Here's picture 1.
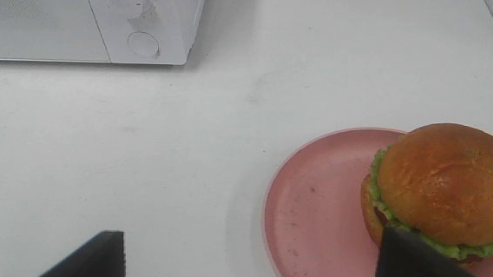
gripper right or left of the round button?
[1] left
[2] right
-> 2
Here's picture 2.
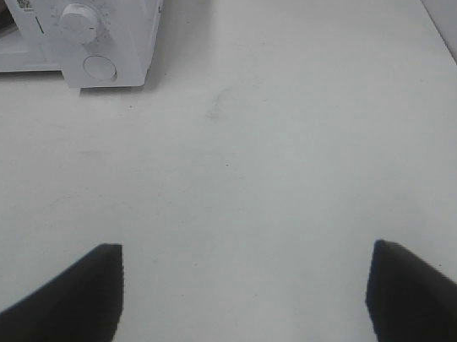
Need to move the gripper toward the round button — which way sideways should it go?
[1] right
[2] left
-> 2
